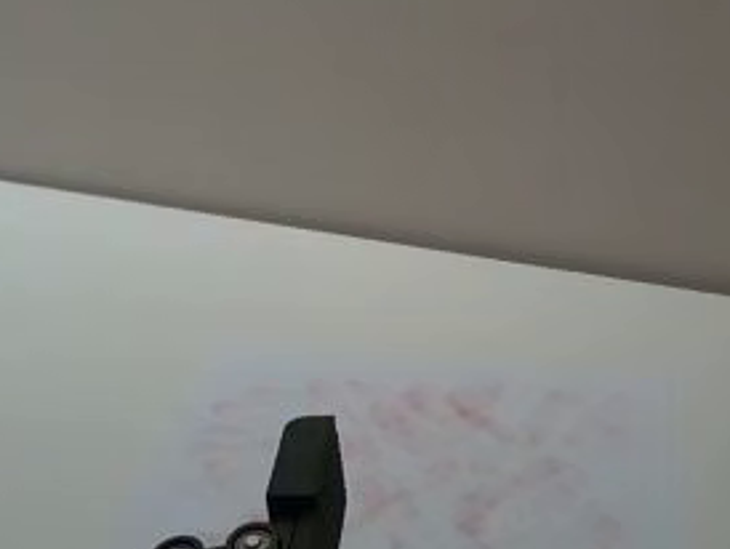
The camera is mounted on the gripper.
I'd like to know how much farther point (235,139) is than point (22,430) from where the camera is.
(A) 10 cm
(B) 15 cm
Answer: (B) 15 cm
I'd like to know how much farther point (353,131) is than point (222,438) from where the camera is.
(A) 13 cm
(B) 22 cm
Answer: (A) 13 cm
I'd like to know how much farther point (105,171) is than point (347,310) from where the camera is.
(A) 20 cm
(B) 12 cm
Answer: (B) 12 cm
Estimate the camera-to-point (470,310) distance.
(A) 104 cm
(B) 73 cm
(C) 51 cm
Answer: (C) 51 cm
